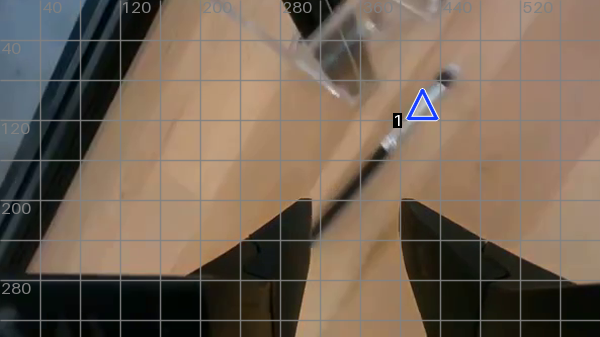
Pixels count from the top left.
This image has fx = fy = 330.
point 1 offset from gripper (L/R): right 3.4 cm
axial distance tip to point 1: 5.7 cm
